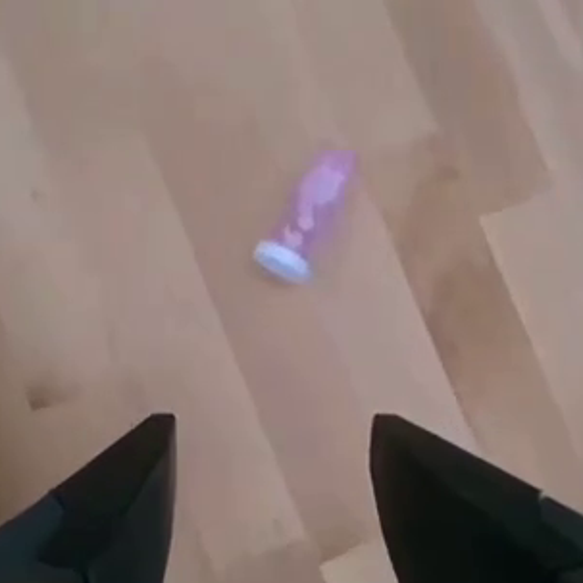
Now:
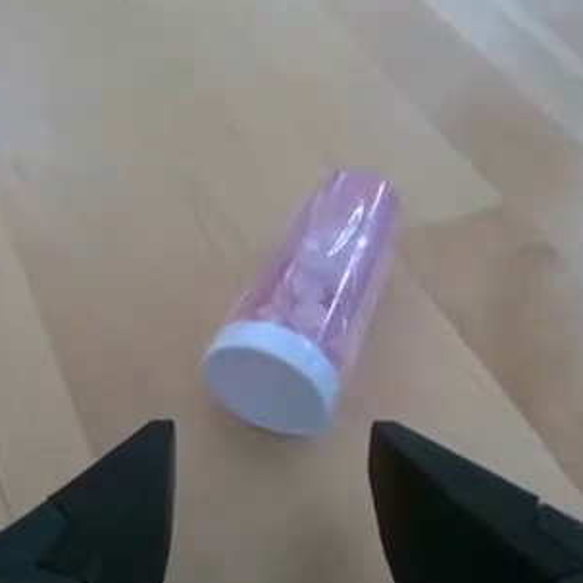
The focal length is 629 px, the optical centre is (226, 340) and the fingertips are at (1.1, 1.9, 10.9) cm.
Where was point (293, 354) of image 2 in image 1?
[292, 262]
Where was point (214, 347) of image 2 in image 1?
[258, 250]
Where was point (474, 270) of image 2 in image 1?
[404, 183]
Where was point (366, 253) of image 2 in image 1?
[336, 198]
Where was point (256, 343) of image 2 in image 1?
[276, 256]
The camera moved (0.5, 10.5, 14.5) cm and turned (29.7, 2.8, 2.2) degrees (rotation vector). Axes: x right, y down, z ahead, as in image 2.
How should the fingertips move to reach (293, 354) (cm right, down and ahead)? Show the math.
Match in image 1: (292, 262)
Lens distortion: small
Corrected for the turn = (292, 262) rotated by (-29.7, -2.8, -2.2) degrees = (268, 600)
Parallax in y = 600 - 354 = 246 px
Pixels from centre = 600 - 340 = 260 px
Depth = (focal length * move down - pixels from centre * move ahead) / parallax = (629 * 10.5 - 260 * 14.5) / 246 = (6604.5 - 3770) / 246 = 2834.5 / 246 = 11.5 cm
Right of the camera = (x - centre x) * depth / focal length = (293 - 226) * 11.5 / 629 = 1.2 cm
Down from the camera = (y - centre y) * depth / focal length = (354 - 340) * 11.5 / 629 = 0.3 cm
Offset = (right, down, depth) - fingertips = (1.2, 0.3, 11.5) - (1.1, 1.9, 10.9) = (0.1, -1.6, 0.6) cm
Between the fingers? maybe
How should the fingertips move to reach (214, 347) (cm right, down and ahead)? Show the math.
Match in image 1: (258, 250)
Lens distortion: small
Corrected for the turn = (258, 250) rotated by (-29.7, -2.8, -2.2) degrees = (231, 588)
Parallax in y = 588 - 347 = 241 px
Pixels from centre = 588 - 340 = 248 px
Depth = (focal length * move down - pixels from centre * move ahead) / parallax = (629 * 10.5 - 248 * 14.5) / 241 = (6604.5 - 3596) / 241 = 3008.5 / 241 = 12.5 cm
Right of the camera = (x - centre x) * depth / focal length = (214 - 226) * 12.5 / 629 = -0.2 cm
Down from the camera = (y - centre y) * depth / focal length = (347 - 340) * 12.5 / 629 = 0.1 cm
Offset = (right, down, depth) - fingertips = (-0.2, 0.1, 12.5) - (1.1, 1.9, 10.9) = (-1.3, -1.8, 1.6) cm
Between the fingers? no
